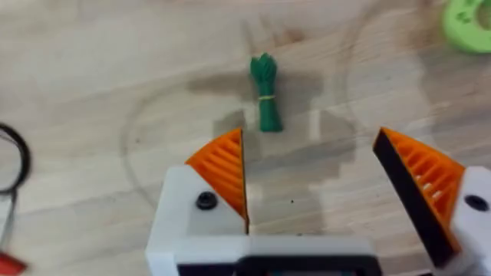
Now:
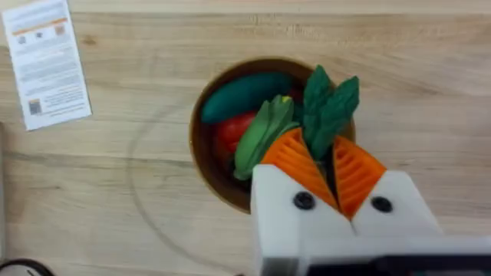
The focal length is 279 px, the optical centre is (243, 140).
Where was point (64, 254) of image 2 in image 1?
[19, 106]
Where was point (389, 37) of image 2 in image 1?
out of view
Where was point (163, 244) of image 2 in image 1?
[104, 69]
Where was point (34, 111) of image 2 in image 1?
out of view
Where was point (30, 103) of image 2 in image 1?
out of view
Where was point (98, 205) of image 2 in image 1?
[34, 55]
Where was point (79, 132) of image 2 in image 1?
out of view
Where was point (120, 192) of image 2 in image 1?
[51, 39]
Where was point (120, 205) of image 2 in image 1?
[54, 49]
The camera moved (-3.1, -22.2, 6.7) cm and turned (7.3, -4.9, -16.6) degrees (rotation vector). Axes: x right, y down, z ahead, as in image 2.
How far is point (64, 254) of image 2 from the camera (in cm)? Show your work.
Match in image 1: (19, 106)
Lens distortion: small
Corrected for the turn = (19, 106) rotated by (-7.3, 4.9, 16.6) degrees = (72, 88)
Shift in y = 88 − 254 = -166 px
Pixels from centre = 88 − 140 = -52 px
Depth = (focal length × move down − pixels from centre × move ahead) ÷ shift = (279 × (-22.2) − (-52) × 6.7) ÷ (-166) = (-6193.8 − (-348.4)) ÷ (-166) = -5845.4 ÷ (-166) = 35.2 cm
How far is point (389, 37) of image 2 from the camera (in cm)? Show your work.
Match in image 1: out of view, so can't triangulate
Estimated depth ≈ 35.6 cm
